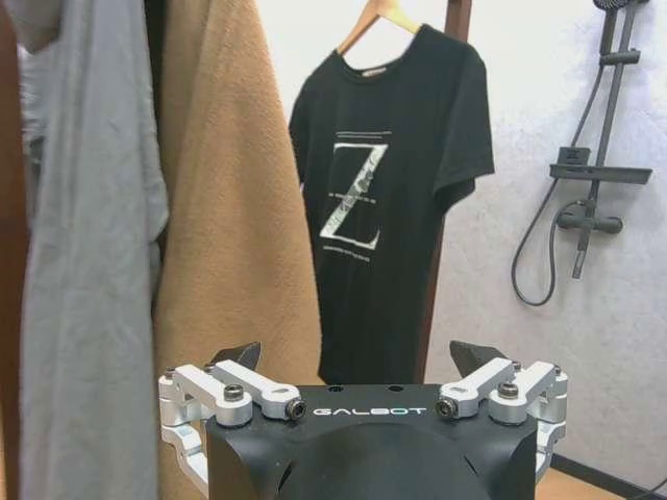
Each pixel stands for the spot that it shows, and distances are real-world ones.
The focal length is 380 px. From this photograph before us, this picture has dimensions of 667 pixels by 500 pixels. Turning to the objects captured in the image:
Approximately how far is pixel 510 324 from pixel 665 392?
45.7 centimetres

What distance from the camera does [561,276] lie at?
1.264 m

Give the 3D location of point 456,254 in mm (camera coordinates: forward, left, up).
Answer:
(1445, -502, -28)

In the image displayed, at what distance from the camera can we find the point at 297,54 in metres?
1.704

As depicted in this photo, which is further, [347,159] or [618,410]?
[618,410]

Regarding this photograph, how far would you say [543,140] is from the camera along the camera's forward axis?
1.256 meters

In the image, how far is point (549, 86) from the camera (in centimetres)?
123.1

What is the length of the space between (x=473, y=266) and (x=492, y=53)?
29.91 inches

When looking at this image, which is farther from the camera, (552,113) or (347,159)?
(552,113)

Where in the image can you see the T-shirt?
(388,198)

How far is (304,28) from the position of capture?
1.671m

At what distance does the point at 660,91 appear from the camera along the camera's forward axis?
3.575 ft

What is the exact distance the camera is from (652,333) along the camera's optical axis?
3.750 ft

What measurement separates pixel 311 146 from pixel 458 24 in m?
0.375

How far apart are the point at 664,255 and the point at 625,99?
0.485 m

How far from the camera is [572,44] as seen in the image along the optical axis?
118.7 centimetres

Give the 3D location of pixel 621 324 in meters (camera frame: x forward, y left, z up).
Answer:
(1.183, -0.937, -0.244)
